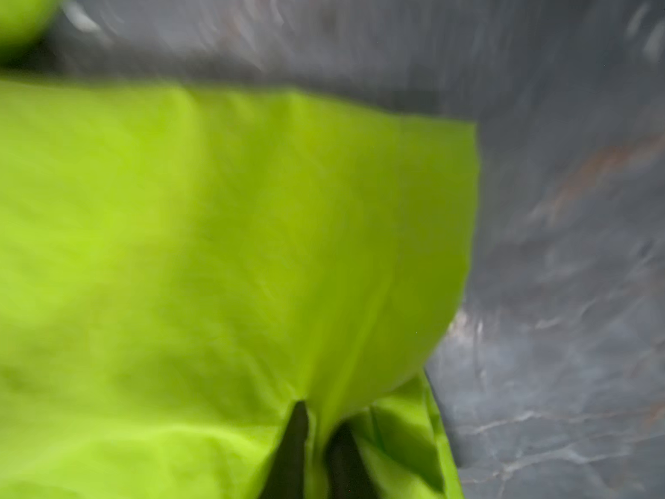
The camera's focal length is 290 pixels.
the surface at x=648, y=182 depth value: 9.1 centimetres
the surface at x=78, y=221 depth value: 9.6 centimetres
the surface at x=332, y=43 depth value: 9.2 centimetres
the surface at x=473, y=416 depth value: 12.0 centimetres
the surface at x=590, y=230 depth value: 9.7 centimetres
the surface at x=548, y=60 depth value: 8.6 centimetres
